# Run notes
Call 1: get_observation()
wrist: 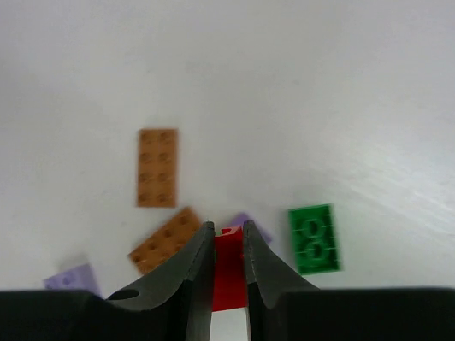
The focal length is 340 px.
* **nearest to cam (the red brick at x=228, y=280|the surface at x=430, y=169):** The red brick at x=228, y=280
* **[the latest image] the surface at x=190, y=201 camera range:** 11 in
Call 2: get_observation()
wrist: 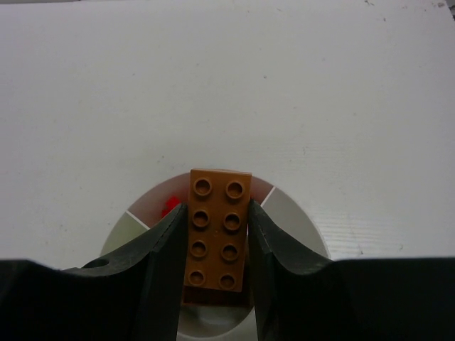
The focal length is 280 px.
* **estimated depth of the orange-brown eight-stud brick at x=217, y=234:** 6 in
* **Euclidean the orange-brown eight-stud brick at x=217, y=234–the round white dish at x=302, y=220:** 3 in
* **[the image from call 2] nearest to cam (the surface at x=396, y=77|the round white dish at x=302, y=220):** The round white dish at x=302, y=220
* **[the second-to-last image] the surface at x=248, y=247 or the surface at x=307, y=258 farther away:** The surface at x=307, y=258
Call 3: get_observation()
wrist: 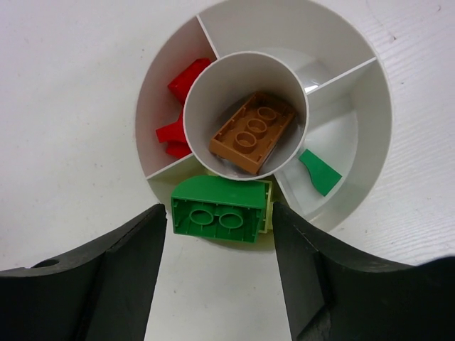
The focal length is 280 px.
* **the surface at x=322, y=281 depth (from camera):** 3 in
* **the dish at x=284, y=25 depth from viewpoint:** 7 in
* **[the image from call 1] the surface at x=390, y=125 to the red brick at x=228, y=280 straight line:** 7 in
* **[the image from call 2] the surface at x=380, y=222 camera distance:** 11 in
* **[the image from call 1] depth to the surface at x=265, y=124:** 11 in
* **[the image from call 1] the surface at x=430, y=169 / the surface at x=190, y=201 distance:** 7 in
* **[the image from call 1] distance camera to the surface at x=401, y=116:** 10 in
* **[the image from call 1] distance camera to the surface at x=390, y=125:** 10 in
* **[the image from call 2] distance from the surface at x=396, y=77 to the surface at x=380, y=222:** 8 in
